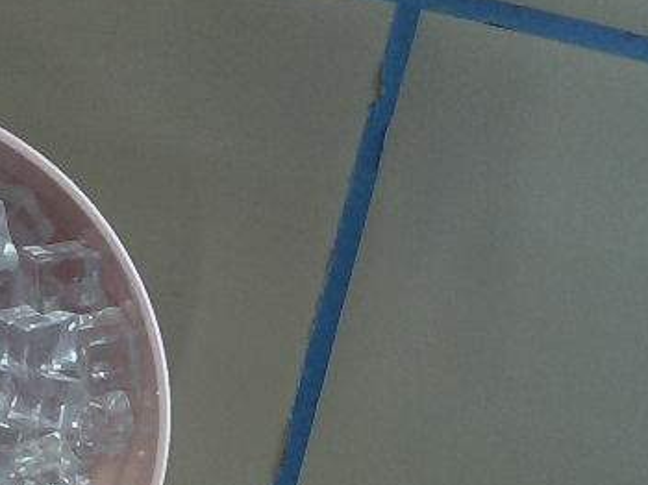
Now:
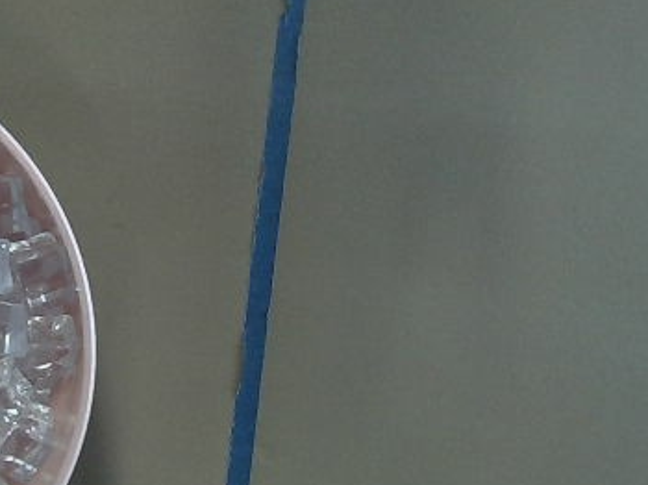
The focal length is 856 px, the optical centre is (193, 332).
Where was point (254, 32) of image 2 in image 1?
[342, 116]
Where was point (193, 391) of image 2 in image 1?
[231, 471]
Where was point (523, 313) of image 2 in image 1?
[570, 434]
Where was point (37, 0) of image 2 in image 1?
[123, 51]
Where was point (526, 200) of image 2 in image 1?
[590, 324]
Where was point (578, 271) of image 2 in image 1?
[630, 400]
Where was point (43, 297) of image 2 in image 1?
[103, 373]
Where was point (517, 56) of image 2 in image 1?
[602, 178]
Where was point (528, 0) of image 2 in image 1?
[621, 124]
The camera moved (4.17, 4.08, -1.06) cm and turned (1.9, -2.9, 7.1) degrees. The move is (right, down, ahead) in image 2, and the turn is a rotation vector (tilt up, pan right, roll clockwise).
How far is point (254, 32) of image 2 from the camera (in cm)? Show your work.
Match in image 1: (342, 116)
Lens distortion: small
With the camera's turn undone = (342, 116) rotated by (-1.9, 2.9, -7.1) degrees = (359, 125)
Parallax in x = 359 − 254 = 105 px
Pixels from centre = 359 − 193 = 166 px
Depth = (focal length × move right − pixels from centre × move ahead) ÷ parallax = (856 × 4.17 − 166 × (-1.06)) ÷ 105 = (3569.52 − (-175.96)) ÷ 105 = 3745.48 ÷ 105 = 35.7 cm
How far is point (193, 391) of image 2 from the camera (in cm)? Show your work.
Match in image 1: (231, 471)
Lens distortion: small
With the camera's turn undone = (231, 471) rotated by (-1.9, 2.9, -7.1) degrees = (294, 492)
Parallax in x = 294 − 193 = 101 px
Pixels from centre = 294 − 193 = 101 px
Depth = (focal length × move right − pixels from centre × move ahead) ÷ parallax = (856 × 4.17 − 101 × (-1.06)) ÷ 101 = (3569.52 − (-107.06)) ÷ 101 = 3676.58 ÷ 101 = 36.4 cm
